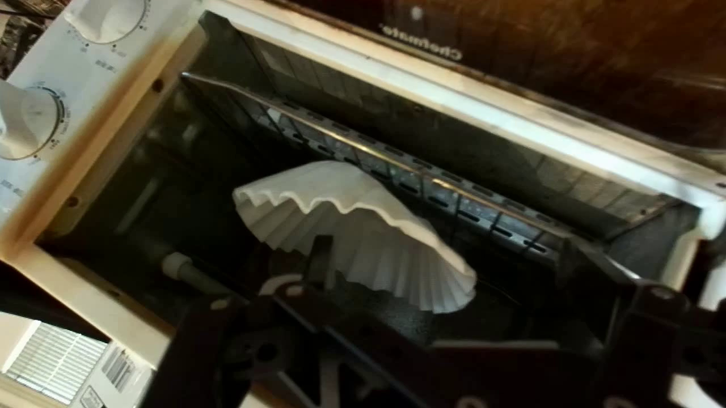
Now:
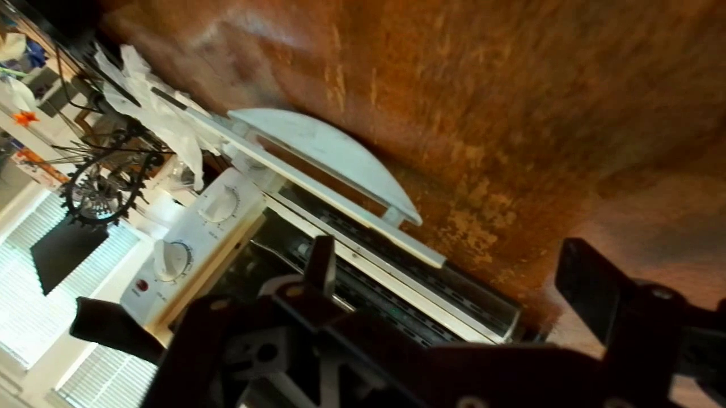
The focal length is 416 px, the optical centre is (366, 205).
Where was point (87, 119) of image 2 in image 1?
out of view
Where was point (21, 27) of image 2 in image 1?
out of view
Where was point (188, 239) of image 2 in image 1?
[56, 80]
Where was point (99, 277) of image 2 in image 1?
hidden
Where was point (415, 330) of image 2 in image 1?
[477, 214]
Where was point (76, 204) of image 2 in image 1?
out of view
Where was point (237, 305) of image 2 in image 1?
on the gripper
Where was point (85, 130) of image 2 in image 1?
out of view
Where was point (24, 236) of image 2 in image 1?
out of view
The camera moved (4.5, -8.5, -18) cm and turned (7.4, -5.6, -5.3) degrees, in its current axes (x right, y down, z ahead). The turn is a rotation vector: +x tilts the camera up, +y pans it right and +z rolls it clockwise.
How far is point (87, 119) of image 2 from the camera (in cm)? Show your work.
Same point in image 1: out of view, so can't triangulate
Depth ≈ 197.0 cm
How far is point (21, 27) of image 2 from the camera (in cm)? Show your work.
Same point in image 1: out of view, so can't triangulate
Depth ≈ 74.8 cm
